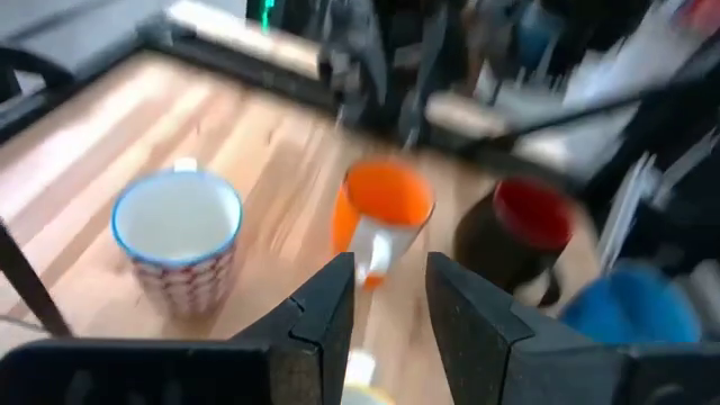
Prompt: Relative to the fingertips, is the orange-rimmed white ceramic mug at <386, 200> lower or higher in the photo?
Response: higher

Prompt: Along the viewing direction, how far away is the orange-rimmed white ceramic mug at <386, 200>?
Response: 36.2 cm

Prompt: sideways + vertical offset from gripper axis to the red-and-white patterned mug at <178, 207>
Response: left 15.0 cm and down 4.0 cm

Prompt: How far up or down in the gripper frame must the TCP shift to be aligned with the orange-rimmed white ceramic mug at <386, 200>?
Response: down 6.4 cm

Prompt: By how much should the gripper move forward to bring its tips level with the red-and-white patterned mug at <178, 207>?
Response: 16.0 cm

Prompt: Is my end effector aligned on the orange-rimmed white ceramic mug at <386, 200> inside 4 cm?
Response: no

